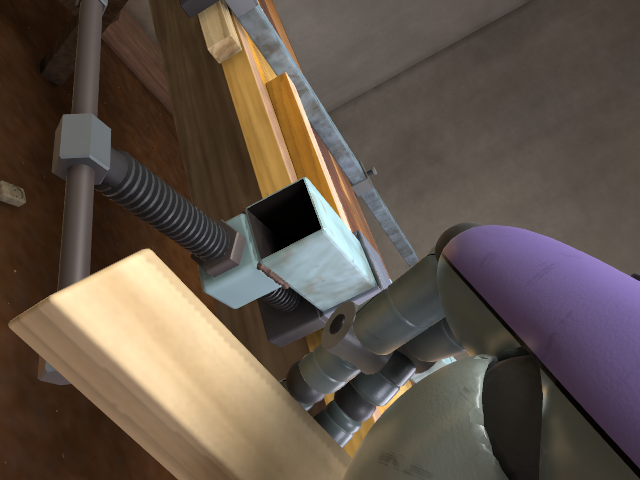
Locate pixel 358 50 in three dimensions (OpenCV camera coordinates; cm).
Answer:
(21.5, -105.9, 305.6)

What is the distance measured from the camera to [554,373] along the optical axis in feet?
0.241

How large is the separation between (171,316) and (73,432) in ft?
4.144

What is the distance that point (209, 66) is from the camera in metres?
0.857

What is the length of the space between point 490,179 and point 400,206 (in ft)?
1.556

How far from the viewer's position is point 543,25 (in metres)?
3.022

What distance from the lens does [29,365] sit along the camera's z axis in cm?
119.6

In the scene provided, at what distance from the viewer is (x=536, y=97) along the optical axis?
9.370 feet

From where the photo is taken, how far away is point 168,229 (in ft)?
1.001

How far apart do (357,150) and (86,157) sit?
2988 mm

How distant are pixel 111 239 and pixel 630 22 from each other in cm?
274.8

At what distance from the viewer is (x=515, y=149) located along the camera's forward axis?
2.782 metres

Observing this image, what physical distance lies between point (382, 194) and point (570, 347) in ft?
9.636

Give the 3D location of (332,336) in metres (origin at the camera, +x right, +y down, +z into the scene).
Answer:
(0.004, 0.027, 0.155)

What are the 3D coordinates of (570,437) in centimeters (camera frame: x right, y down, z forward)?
(3.0, 2.4, 6.6)

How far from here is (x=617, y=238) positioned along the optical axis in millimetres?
2413

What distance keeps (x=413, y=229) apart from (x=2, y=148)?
1917 millimetres

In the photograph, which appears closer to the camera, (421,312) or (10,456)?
(421,312)

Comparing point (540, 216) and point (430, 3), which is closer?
point (540, 216)

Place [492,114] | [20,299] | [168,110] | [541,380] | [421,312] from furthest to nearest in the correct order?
[492,114]
[168,110]
[20,299]
[421,312]
[541,380]

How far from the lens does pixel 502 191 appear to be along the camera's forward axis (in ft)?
8.911

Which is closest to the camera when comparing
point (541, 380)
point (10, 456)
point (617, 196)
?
point (541, 380)
